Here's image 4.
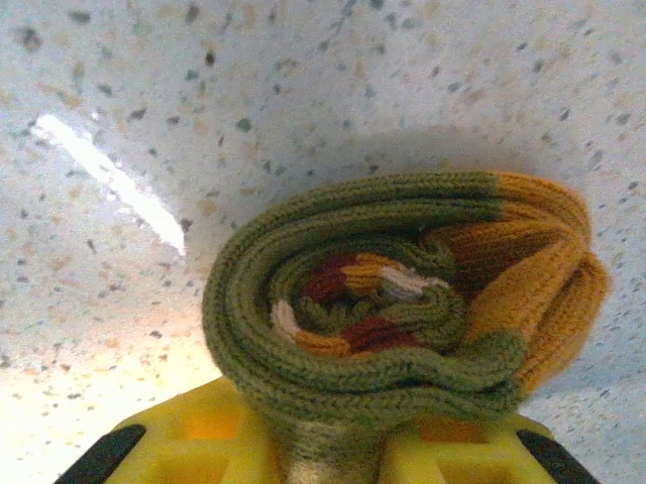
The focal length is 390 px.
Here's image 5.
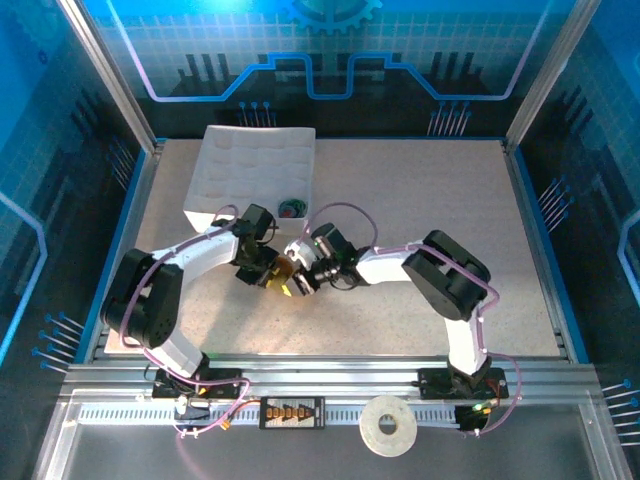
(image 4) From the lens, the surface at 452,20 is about 71 mm away.
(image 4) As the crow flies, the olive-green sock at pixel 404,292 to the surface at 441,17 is 52 mm.
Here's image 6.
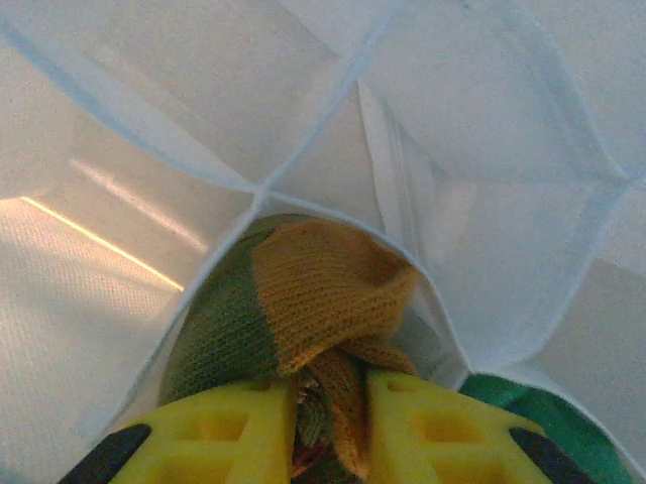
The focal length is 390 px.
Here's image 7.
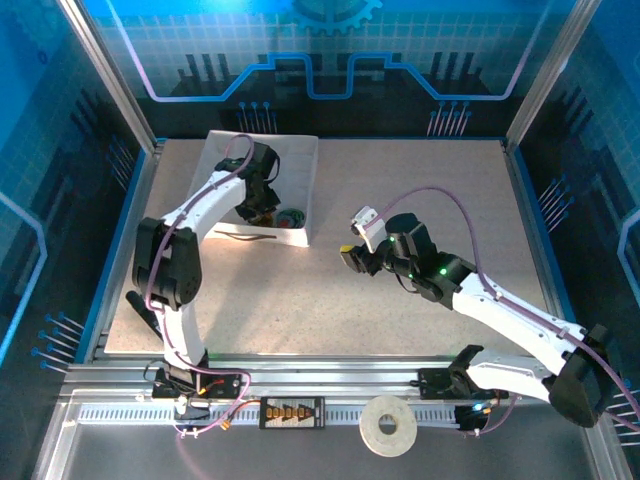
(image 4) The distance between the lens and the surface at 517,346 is 66 mm.
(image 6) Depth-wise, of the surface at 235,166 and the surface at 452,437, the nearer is the surface at 452,437.
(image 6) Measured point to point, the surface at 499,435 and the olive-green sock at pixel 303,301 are 43 mm apart.
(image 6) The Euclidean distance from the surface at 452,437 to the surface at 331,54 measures 147 mm.
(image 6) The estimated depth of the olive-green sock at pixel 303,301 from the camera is 85 mm.
